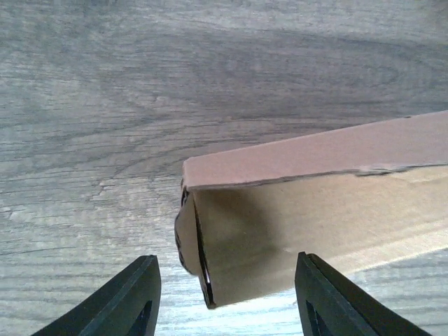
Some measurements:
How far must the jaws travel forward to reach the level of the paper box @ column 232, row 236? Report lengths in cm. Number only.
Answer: 0.8
